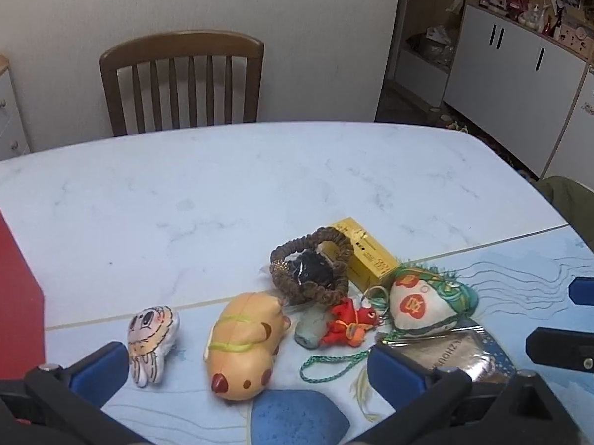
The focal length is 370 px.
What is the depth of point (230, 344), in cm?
23.0
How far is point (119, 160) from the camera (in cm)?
44.3
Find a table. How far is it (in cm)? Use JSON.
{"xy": [209, 180], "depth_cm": 41.7}
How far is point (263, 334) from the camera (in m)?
0.234
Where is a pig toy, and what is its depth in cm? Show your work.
Position in the image: (246, 351)
Opposite edges: (223, 399), (263, 292)
Apparent size = √((263 - 223)² + (399 - 292)²) = 114 px
Physical size ≈ 7.7 cm
Distance from the camera = focal length · physical size / apparent size = 370 · 7.7 / 114 = 25.0 cm
